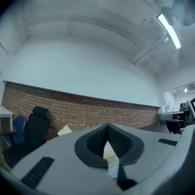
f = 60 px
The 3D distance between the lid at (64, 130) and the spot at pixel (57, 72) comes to ninety-two centimetres.
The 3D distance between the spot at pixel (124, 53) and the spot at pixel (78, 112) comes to two hundred sixteen centimetres.
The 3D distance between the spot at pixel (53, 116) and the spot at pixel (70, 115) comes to thirty-one centimetres.
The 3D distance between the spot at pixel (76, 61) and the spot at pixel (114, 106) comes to one hundred twenty-two centimetres.
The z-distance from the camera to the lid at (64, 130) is fifty-eight centimetres.
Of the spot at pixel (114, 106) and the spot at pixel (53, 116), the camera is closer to the spot at pixel (53, 116).
